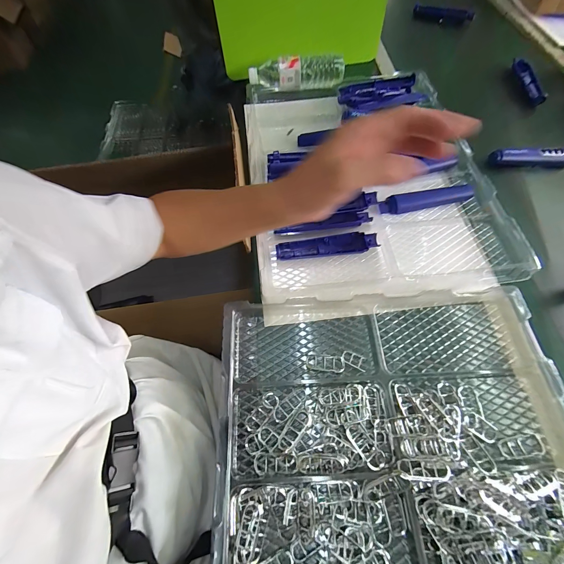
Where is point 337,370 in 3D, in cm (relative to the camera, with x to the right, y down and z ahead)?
(7.6, 12.2, 37.9)

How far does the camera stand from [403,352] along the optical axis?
0.394m

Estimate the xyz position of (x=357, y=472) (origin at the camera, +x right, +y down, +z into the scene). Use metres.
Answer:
(0.086, 0.218, 0.316)

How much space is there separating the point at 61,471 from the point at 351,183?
1.211ft

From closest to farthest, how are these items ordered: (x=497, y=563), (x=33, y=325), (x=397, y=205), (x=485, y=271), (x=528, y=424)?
(x=33, y=325) < (x=497, y=563) < (x=528, y=424) < (x=485, y=271) < (x=397, y=205)

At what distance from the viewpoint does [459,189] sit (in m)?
0.511

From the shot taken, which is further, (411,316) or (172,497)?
(411,316)

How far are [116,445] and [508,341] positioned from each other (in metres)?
0.521

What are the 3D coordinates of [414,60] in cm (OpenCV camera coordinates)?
(45.9, -77.0, 96.1)

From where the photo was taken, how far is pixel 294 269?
46.0 centimetres

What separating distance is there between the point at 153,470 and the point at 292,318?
0.818 ft

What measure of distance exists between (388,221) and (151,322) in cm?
55.8

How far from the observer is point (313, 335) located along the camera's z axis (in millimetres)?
407

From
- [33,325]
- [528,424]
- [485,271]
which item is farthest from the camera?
[485,271]

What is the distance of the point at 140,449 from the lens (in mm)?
317

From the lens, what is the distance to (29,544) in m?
0.225

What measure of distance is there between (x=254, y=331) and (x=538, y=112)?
3.131 ft

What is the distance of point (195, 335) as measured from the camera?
0.667 metres

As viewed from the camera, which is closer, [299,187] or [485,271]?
[299,187]

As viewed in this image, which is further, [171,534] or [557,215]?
[557,215]

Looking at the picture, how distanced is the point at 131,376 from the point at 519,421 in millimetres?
510

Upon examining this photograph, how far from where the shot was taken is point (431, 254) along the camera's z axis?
45.5 centimetres

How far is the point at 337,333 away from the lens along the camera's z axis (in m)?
0.410
